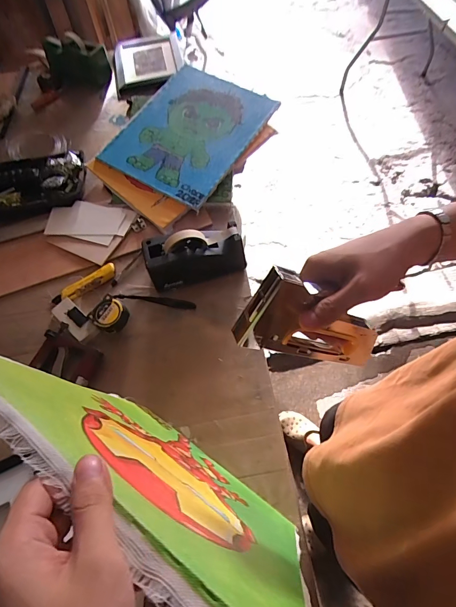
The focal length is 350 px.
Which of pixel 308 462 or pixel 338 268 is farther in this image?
pixel 308 462

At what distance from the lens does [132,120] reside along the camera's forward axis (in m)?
0.93

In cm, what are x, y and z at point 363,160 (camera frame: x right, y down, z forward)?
(76.2, -80.4, 196.4)

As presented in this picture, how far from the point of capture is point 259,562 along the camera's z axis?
10.97 inches

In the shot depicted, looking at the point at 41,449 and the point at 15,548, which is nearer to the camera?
the point at 15,548

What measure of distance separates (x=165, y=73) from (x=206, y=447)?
1.12 meters

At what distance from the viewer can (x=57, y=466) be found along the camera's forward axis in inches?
8.47

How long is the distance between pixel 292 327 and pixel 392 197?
1.81 metres

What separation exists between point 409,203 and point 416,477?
1792 millimetres

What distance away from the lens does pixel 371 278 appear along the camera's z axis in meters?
0.29

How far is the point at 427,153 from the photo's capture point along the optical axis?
6.441ft

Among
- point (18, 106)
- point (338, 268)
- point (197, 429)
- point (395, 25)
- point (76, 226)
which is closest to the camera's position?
point (338, 268)

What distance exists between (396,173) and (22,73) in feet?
5.82

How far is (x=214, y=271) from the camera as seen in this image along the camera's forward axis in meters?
0.74

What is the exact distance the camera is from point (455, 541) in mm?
261

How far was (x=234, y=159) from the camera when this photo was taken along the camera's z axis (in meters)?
0.88

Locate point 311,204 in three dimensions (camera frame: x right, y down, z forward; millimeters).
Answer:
(440, -522, 1837)

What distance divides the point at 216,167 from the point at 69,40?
715 millimetres

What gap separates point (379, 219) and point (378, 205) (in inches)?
3.03

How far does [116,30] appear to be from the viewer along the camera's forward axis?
1.90 m

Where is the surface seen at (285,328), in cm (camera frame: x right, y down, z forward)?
(5.3, 2.3, 31.9)

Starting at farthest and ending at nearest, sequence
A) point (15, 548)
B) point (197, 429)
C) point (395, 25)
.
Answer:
point (395, 25), point (197, 429), point (15, 548)

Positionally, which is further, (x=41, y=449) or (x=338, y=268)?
(x=338, y=268)
